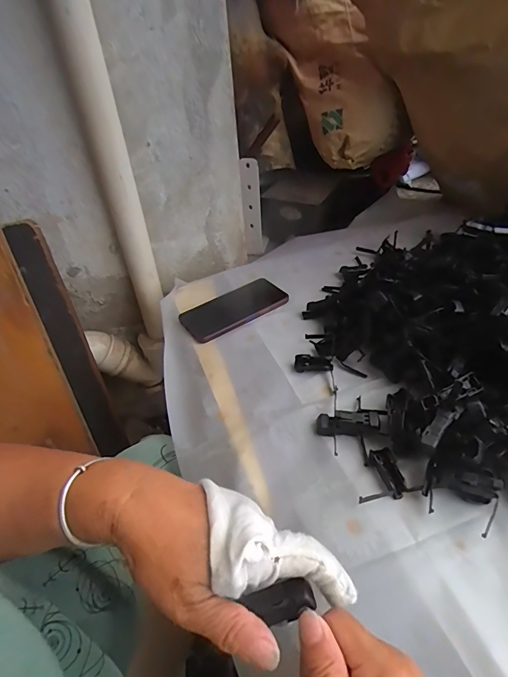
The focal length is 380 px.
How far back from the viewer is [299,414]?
42.3 centimetres

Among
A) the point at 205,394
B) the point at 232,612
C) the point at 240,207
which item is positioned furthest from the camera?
the point at 240,207

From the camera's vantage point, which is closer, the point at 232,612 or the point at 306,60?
the point at 232,612

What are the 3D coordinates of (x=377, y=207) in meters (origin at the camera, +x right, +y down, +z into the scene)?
(0.267, -0.282, 0.809)

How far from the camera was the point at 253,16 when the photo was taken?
69.3 cm

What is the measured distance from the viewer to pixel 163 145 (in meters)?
0.584

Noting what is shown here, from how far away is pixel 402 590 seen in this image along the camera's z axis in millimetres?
288

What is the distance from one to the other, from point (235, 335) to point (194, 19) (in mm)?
429

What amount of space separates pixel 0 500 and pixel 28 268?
0.465 meters

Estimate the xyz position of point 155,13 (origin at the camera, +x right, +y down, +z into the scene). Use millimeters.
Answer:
(-124, -411, 474)

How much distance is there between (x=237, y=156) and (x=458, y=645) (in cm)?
65.9

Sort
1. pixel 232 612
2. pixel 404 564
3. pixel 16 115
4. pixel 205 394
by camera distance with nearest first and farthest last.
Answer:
pixel 232 612 → pixel 404 564 → pixel 205 394 → pixel 16 115

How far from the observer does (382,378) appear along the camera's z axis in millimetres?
468

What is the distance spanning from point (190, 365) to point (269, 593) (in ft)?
1.046

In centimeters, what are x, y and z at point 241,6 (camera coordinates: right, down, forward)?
(-2.2, -59.1, 66.8)

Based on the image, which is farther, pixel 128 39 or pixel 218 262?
pixel 218 262

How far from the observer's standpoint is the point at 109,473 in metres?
0.253

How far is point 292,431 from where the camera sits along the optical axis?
407 millimetres

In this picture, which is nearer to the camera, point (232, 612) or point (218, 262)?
point (232, 612)

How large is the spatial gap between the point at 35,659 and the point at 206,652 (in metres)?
0.548

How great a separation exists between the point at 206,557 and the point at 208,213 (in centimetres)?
59.1

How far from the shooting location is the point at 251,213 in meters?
0.742

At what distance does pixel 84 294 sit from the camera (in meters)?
0.722
